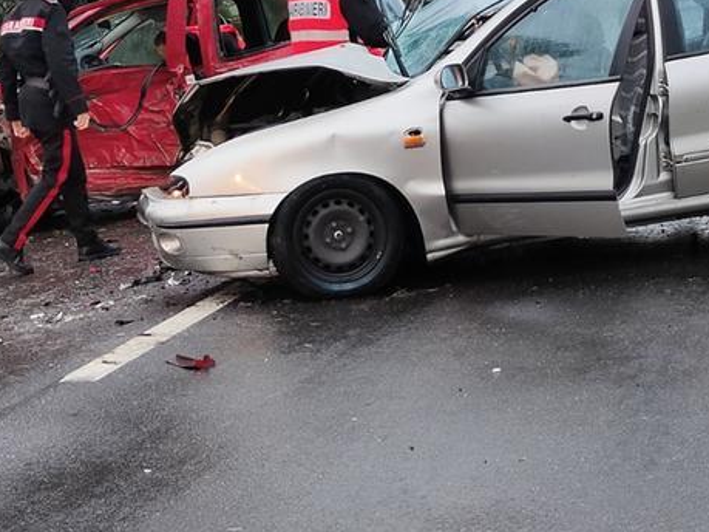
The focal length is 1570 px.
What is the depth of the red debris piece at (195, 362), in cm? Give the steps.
Opposite edges: (167, 361), (216, 362)
Real size ≈ 21.6 cm
Size in pixels = sqrt((216 - 167)^2 + (362 - 361)^2) = 49 px
Distance from the camera = focal length * real size / size in pixels = 1570 * 21.6 / 49 = 692.1 cm
